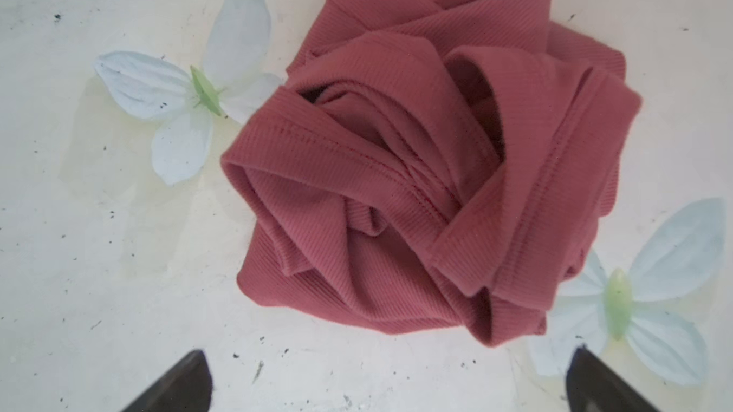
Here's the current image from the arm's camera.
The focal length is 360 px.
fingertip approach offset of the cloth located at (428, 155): 5.5 cm
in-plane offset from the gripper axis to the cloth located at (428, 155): right 1.6 cm and up 3.1 cm
